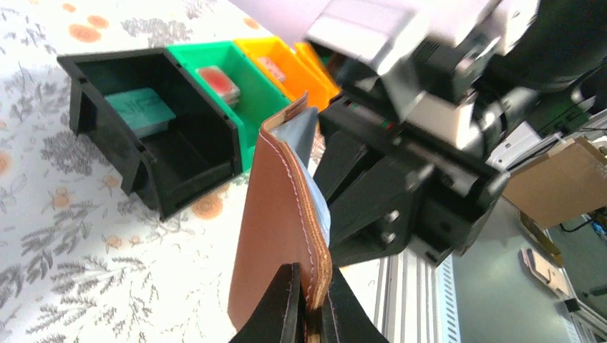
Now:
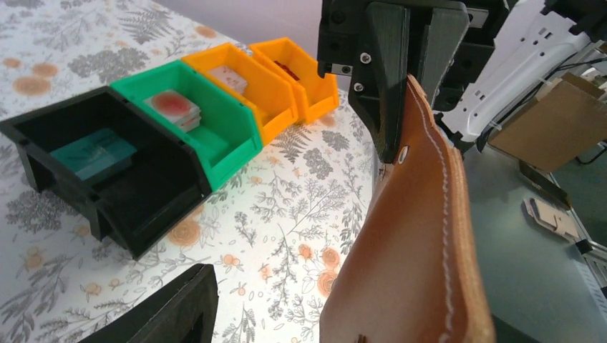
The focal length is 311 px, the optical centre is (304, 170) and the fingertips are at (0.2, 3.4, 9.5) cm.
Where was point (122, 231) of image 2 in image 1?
[158, 188]
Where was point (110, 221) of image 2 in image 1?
[150, 175]
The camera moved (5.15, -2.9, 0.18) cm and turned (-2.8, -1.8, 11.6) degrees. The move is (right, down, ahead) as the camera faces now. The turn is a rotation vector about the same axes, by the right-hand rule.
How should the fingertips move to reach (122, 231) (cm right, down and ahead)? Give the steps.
Match in image 1: (158, 188)
Lens distortion: small
Corrected for the turn = (158, 188) rotated by (2.8, 1.8, -11.6) degrees = (175, 200)
Shift in x = 175 - 122 = 53 px
Pixels from centre = 175 - 304 = -129 px
Depth = (focal length * move right - pixels from centre * move ahead) / shift = (311 * 5.15 - (-129) * 0.18) / 53 = (1601.65 - (-23.22)) / 53 = 1624.87 / 53 = 30.7 cm
Right of the camera ~ -18.2 cm
Down from the camera ~ 6.1 cm
From the fingertips = (right, down, depth) - fingertips = (-18.2, 6.1, 30.7) - (0.2, 3.4, 9.5) = (-18.4, 2.7, 21.2) cm
Between the fingers? no
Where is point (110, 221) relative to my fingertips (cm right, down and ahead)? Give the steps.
Match in image 1: (150, 175)
Lens distortion: small
Corrected for the turn = (150, 175) rotated by (2.8, 1.8, -11.6) degrees = (165, 189)
Shift in x = 165 - 110 = 55 px
Pixels from centre = 165 - 304 = -139 px
Depth = (focal length * move right - pixels from centre * move ahead) / shift = (311 * 5.15 - (-139) * 0.18) / 55 = (1601.65 - (-25.02)) / 55 = 1626.67 / 55 = 29.6 cm
Right of the camera ~ -18.8 cm
Down from the camera ~ 4.9 cm
From the fingertips = (right, down, depth) - fingertips = (-18.8, 4.9, 29.6) - (0.2, 3.4, 9.5) = (-19.0, 1.5, 20.1) cm
Between the fingers? no
